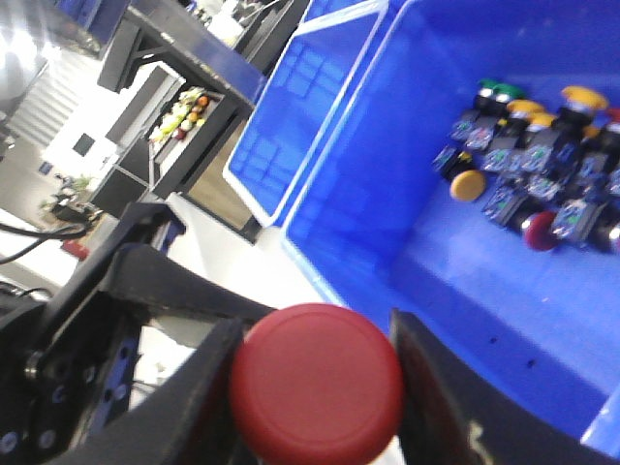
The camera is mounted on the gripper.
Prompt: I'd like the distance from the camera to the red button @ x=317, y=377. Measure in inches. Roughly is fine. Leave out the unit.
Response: 4

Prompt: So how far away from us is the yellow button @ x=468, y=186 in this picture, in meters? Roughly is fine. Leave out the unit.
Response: 0.54

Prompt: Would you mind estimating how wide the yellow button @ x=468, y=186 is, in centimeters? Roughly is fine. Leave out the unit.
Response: 4

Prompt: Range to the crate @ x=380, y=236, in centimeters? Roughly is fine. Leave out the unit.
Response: 61

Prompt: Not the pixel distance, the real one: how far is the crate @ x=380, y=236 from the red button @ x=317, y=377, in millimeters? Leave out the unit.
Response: 518

